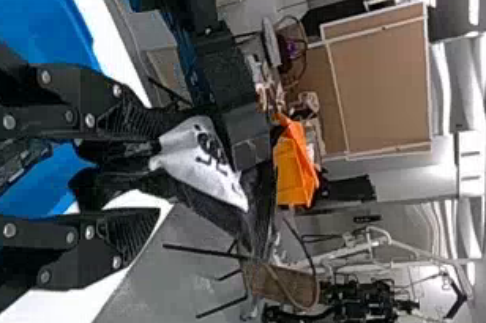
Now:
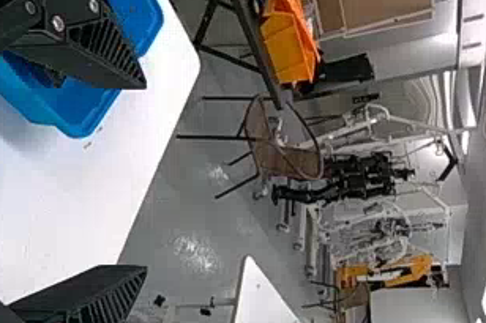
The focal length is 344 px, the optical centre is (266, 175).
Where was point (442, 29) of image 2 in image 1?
[441, 160]
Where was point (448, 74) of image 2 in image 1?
[450, 203]
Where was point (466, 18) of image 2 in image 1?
[463, 152]
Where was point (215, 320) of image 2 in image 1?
out of view
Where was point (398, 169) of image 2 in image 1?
[401, 300]
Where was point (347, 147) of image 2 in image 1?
[347, 267]
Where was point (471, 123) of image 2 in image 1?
[475, 254]
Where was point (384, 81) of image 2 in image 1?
[385, 203]
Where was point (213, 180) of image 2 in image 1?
[198, 296]
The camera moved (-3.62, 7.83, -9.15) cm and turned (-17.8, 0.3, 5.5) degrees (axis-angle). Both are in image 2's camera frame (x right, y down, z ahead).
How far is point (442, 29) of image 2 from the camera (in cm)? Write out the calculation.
In image 1: (441, 160)
Lens distortion: small
With the camera's turn undone = (441, 160) rotated by (17.8, -0.3, -5.5) degrees = (444, 30)
Disparity in x = 444 - 442 = 2 px, too small to triangulate
Depth: about 452.2 cm
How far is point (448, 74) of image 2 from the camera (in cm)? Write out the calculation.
In image 1: (450, 203)
Lens distortion: small
With the camera's turn undone = (450, 203) rotated by (17.8, -0.3, -5.5) degrees = (450, 76)
Disparity in x = 450 - 448 = 2 px, too small to triangulate
Depth: about 458.0 cm
